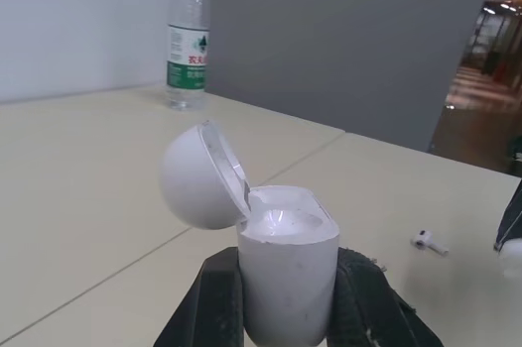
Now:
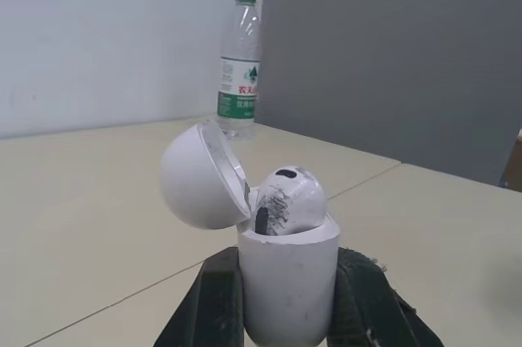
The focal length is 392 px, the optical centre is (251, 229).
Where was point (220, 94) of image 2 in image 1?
[170, 64]
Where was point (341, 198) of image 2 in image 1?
[295, 169]
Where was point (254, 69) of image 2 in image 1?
[204, 39]
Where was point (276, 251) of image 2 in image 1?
moved
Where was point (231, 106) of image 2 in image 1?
[181, 76]
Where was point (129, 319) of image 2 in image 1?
[121, 292]
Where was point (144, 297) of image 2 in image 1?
[130, 271]
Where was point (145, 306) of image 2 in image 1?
[133, 279]
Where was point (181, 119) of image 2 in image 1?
[127, 88]
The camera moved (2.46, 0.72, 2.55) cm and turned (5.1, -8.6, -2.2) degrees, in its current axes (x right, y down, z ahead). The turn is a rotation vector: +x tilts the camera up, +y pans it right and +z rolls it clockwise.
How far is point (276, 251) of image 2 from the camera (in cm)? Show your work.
Match in image 1: it moved, so can't triangulate
Estimated depth ≈ 6.9 cm
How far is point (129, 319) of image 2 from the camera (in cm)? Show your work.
Match in image 1: (121, 292)
Lens distortion: small
Corrected for the turn = (121, 292) rotated by (-5.1, 8.6, 2.2) degrees = (179, 321)
Shift in x = 179 − 129 = 50 px
Pixels from centre = 179 − 251 = -72 px
Depth = (focal length × move right − pixels from centre × move ahead) ÷ shift = (392 × 2.46 − (-72) × 2.55) ÷ 50 = (964.32 − (-183.6)) ÷ 50 = 1147.92 ÷ 50 = 23.0 cm
